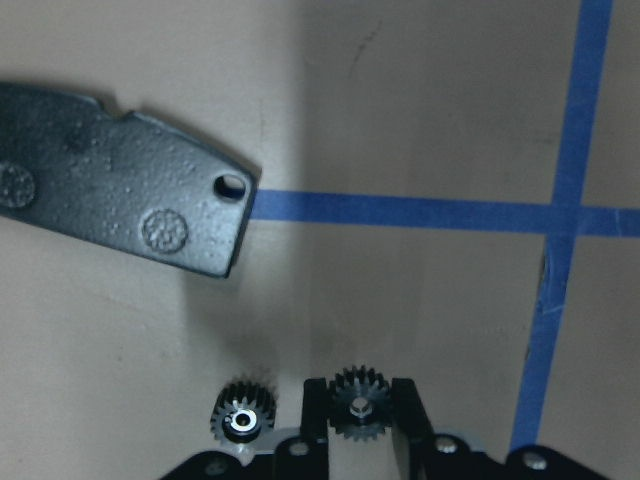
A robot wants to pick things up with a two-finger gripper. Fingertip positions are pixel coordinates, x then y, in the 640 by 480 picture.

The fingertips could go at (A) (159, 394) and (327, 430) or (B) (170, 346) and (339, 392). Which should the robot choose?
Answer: A

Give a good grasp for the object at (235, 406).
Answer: [[183, 399], [306, 419]]

